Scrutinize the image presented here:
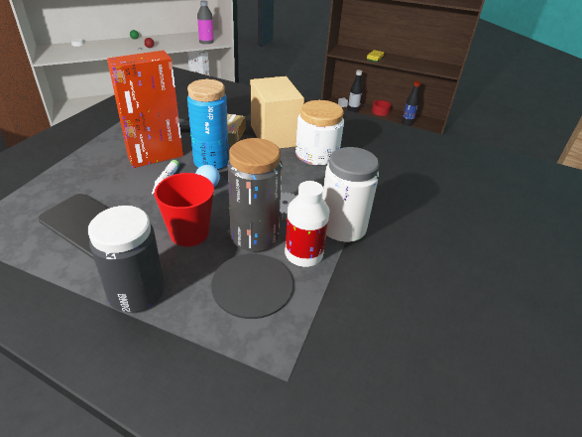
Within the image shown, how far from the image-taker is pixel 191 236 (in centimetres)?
58.1

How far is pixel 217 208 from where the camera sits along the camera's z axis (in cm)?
66.3

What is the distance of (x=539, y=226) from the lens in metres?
0.676

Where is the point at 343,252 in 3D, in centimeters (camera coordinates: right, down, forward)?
(7.3, 4.8, 60.7)

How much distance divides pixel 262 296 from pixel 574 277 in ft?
1.386

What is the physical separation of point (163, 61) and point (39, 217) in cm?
30.0

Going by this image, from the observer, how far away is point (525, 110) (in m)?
2.508

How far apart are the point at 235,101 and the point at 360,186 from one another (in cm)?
50.3

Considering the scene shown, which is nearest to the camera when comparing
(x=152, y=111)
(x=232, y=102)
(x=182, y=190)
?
(x=182, y=190)

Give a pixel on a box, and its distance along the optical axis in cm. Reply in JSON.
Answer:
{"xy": [147, 106], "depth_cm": 67.6}

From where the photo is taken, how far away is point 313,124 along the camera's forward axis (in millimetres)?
714

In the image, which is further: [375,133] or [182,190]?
[375,133]

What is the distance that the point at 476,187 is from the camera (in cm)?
74.6

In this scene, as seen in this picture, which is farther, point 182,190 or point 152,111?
point 152,111

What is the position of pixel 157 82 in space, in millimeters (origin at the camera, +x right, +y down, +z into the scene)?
(-214, -216, 660)

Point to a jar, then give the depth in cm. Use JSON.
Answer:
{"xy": [350, 192], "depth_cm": 55.6}

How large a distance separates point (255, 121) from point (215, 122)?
0.161 m

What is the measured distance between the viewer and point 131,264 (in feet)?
1.487

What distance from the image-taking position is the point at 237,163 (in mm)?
505
